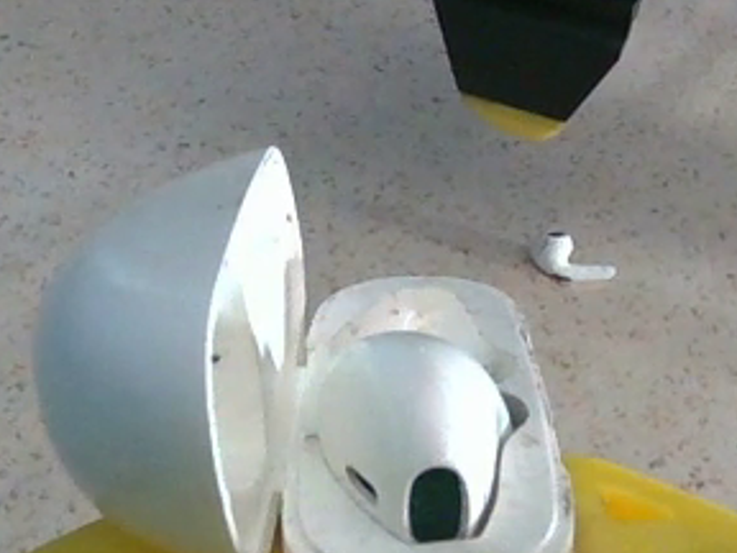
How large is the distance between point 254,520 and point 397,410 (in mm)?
12

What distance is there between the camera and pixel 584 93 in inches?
11.85

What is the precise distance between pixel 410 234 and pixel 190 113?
10.9cm

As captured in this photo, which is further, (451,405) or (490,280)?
(490,280)

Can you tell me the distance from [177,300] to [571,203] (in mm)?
351

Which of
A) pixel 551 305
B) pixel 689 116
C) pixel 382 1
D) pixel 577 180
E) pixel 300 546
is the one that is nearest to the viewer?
pixel 300 546

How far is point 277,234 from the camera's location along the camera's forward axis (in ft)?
0.263

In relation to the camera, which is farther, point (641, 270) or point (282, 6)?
point (282, 6)

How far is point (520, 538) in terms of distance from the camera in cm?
6.6

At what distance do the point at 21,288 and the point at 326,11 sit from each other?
7.91 inches

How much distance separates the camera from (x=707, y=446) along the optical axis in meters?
0.335

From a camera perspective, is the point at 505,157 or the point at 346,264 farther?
the point at 505,157

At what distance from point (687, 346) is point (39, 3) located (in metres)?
0.320

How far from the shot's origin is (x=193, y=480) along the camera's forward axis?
2.53 inches

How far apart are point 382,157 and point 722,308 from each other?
0.146 metres

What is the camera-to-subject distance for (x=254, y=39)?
0.452 metres

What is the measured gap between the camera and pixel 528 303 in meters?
0.368

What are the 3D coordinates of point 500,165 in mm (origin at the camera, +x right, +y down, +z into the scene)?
(55, -47, 412)

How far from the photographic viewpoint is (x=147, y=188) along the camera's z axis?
387 millimetres

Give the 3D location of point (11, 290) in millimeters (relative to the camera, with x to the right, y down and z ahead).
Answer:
(-123, 4, 352)

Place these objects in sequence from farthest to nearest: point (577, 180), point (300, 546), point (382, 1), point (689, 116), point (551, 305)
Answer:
point (382, 1) → point (689, 116) → point (577, 180) → point (551, 305) → point (300, 546)

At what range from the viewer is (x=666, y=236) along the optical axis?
394 millimetres

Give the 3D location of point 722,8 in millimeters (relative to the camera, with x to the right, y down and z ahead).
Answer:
(186, -140, 502)
